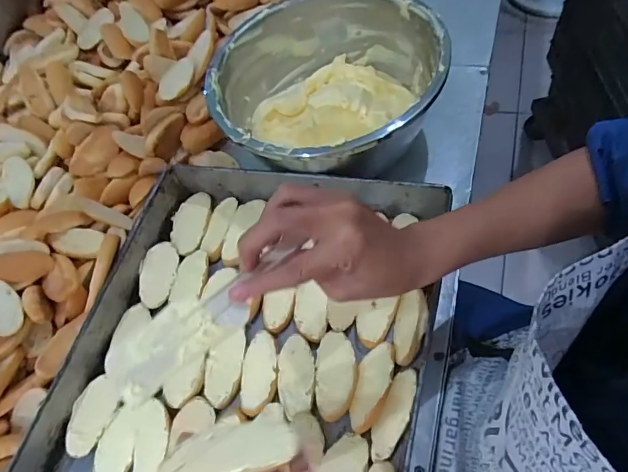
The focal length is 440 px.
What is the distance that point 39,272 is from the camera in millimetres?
514

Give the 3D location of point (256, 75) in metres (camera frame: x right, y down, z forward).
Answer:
(-0.079, -0.222, 0.640)

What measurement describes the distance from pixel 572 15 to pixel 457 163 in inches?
33.30

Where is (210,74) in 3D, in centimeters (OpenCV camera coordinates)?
(-12.7, -19.7, 56.4)

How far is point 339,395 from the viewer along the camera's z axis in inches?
16.77

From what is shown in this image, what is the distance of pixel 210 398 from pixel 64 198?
1.061 feet

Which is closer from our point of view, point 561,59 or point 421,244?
point 421,244

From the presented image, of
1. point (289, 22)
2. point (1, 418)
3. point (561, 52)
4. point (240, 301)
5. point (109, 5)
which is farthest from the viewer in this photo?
point (561, 52)

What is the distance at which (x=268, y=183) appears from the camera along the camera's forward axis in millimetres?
550

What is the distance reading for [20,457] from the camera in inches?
16.41

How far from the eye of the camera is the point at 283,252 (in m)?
0.32

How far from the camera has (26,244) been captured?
1.728 feet

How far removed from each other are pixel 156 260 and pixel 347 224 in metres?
0.34

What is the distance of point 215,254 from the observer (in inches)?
21.89

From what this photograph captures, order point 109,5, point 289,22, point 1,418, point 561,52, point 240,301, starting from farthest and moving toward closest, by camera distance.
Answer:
point 561,52 > point 109,5 > point 289,22 > point 1,418 > point 240,301

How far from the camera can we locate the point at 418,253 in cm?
31.4

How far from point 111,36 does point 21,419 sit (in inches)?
23.77

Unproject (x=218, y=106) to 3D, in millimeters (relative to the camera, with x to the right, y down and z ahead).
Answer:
(-111, -149, 530)

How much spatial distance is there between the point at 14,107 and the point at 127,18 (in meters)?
0.25

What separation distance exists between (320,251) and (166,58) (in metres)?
0.53

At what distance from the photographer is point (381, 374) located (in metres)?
0.42

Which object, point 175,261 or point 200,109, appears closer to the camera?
point 175,261
